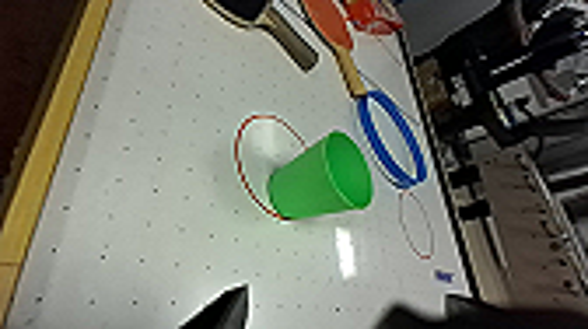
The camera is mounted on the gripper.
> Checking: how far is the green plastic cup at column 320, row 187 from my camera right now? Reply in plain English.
About 27.6 cm.
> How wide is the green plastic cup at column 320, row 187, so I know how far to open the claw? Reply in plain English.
Maybe 5.7 cm.
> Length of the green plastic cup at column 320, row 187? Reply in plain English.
My estimate is 9.9 cm.
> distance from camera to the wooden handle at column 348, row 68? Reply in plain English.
That's 56.1 cm.
